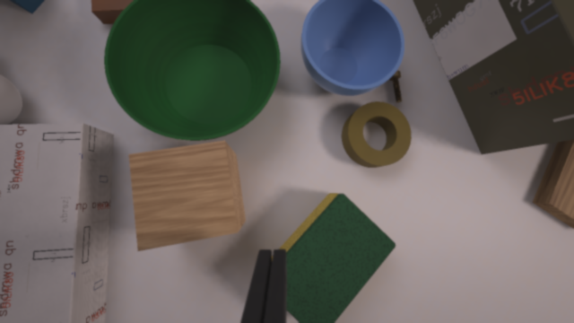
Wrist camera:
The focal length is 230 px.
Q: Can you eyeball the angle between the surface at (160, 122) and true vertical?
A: 27 degrees
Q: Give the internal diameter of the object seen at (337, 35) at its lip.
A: 81 mm
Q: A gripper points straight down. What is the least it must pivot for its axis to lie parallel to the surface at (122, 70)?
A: 21 degrees
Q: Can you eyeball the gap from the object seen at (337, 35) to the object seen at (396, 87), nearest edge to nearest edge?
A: 18 mm
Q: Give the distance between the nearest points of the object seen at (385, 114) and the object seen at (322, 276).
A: 38 mm
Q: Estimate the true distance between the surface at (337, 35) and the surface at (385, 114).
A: 91 mm
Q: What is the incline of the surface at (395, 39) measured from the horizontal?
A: 86 degrees
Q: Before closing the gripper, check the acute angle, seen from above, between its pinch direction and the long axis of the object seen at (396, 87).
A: 85 degrees
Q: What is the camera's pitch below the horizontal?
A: 81 degrees
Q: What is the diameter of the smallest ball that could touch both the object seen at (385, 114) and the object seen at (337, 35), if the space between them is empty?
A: 10 mm
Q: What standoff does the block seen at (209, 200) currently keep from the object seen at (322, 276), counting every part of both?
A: 38 mm
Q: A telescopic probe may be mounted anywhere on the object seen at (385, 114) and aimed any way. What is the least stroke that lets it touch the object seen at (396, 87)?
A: 14 mm
